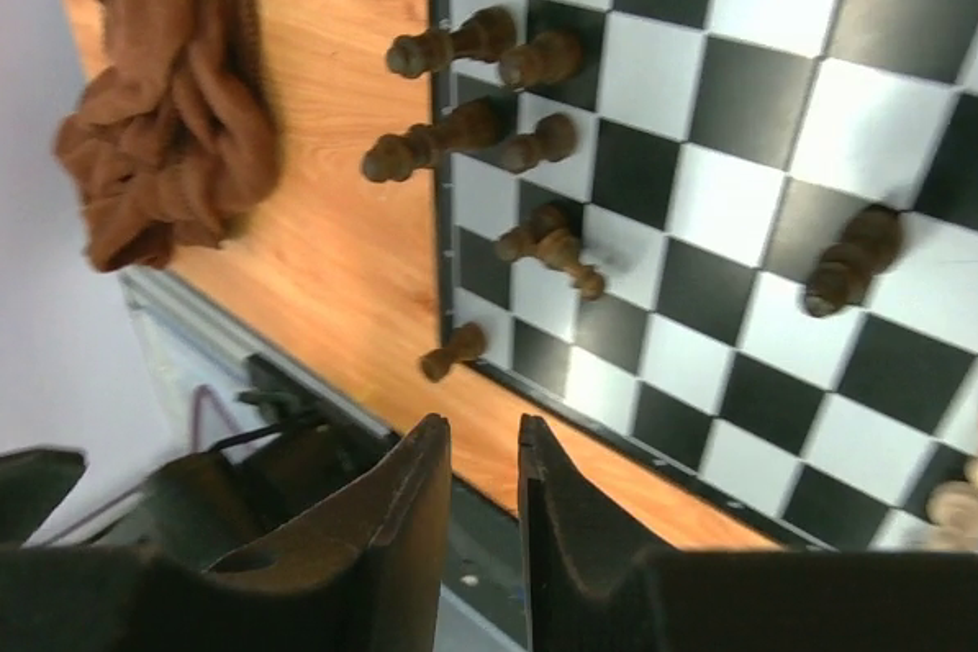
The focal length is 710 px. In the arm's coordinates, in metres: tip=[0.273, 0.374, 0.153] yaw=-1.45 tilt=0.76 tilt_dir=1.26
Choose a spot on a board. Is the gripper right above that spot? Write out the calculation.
Board: pixel (973, 89)
Where the gripper would land: (730, 256)
Offset right in the picture ≈ 0.051 m
Offset up in the picture ≈ 0.059 m
Picture right, in the arm's axes = (cos(yaw), sin(yaw)) = (cos(-1.45), sin(-1.45)) = (0.121, -0.993)
Picture up, in the arm's axes = (-sin(yaw), cos(yaw)) = (0.993, 0.121)
Move = offset right × picture right + offset up × picture up = 0.051 × (0.121, -0.993) + 0.059 × (0.993, 0.121) = (0.065, -0.044) m
Target = tip + move = (0.273, 0.374) + (0.065, -0.044) = (0.338, 0.330) m
Distance to move = √(0.065² + (-0.044)²) = 0.078 m
Lined up (within 0.02 m)? 0.078 ≥ 0.02, so no
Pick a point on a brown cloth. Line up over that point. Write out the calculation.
Brown cloth: pixel (167, 151)
Where the gripper would land: (730, 256)
Offset right in the picture ≈ -0.311 m
Offset up in the picture ≈ -0.023 m (as if seen from straight overhead; perspective puts the point's pixel above the landing spot)
Picture right, in the arm's axes = (cos(yaw), sin(yaw)) = (cos(-1.45), sin(-1.45)) = (0.121, -0.993)
Picture up, in the arm's axes = (-sin(yaw), cos(yaw)) = (0.993, 0.121)
Move = offset right × picture right + offset up × picture up = -0.311 × (0.121, -0.993) + (-0.023) × (0.993, 0.121) = (-0.060, 0.306) m
Target = tip + move = (0.273, 0.374) + (-0.060, 0.306) = (0.213, 0.680) m
Distance to move = √((-0.060)² + 0.306²) = 0.312 m
Already lined up (within 0.02 m)? 0.312 ≥ 0.02, so no
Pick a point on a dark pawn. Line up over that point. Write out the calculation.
Dark pawn: pixel (862, 253)
Where the gripper would land: (730, 256)
Offset right in the picture ≈ 0.042 m
Offset up in the picture ≈ 0.022 m
Picture right, in the arm's axes = (cos(yaw), sin(yaw)) = (cos(-1.45), sin(-1.45)) = (0.121, -0.993)
Picture up, in the arm's axes = (-sin(yaw), cos(yaw)) = (0.993, 0.121)
Move = offset right × picture right + offset up × picture up = 0.042 × (0.121, -0.993) + 0.022 × (0.993, 0.121) = (0.027, -0.039) m
Target = tip + move = (0.273, 0.374) + (0.027, -0.039) = (0.300, 0.335) m
Distance to move = √(0.027² + (-0.039)²) = 0.047 m
Already lined up (within 0.02 m)? 0.047 ≥ 0.02, so no
